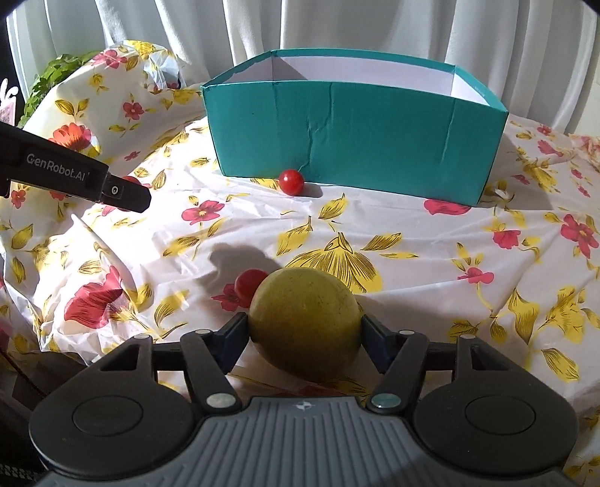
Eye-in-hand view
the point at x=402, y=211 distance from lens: 249 millimetres.
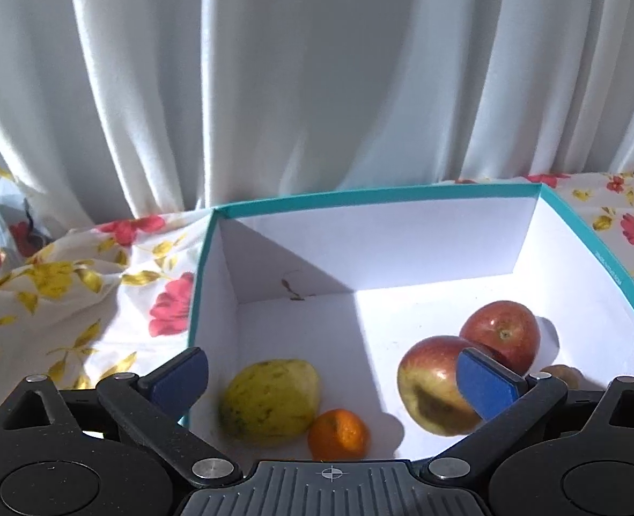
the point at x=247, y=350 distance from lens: 329 millimetres.
